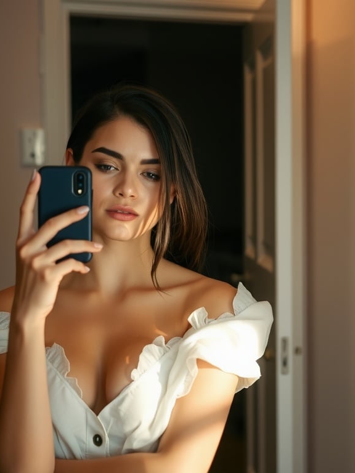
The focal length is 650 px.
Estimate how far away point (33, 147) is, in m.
2.154
